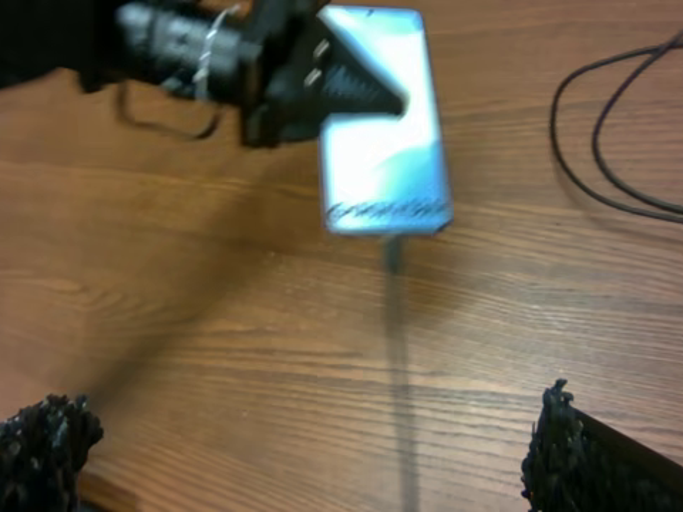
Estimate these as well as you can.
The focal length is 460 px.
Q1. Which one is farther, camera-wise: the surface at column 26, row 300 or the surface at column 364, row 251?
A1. The surface at column 26, row 300

